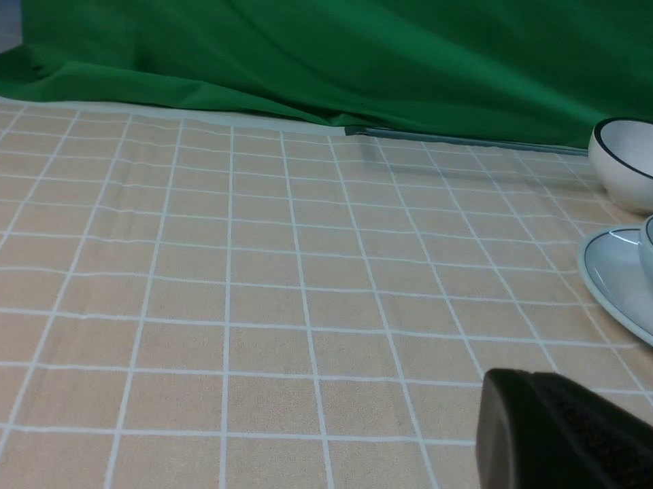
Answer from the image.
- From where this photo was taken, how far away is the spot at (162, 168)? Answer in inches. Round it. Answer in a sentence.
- The z-distance from the camera to the spot at (162, 168) is 19 inches.
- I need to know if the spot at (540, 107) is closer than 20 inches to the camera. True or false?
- false
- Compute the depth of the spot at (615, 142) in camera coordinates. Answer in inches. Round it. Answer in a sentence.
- By my estimate, the spot at (615, 142) is 23 inches from the camera.
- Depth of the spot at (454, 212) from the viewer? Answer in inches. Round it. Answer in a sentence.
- From where the picture was taken, the spot at (454, 212) is about 20 inches away.
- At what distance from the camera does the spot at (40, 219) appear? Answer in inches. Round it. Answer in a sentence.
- By my estimate, the spot at (40, 219) is 16 inches from the camera.
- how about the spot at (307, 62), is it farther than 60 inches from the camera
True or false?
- false
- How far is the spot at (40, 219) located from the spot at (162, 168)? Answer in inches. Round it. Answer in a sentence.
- The spot at (40, 219) and the spot at (162, 168) sit about 5 inches from each other.
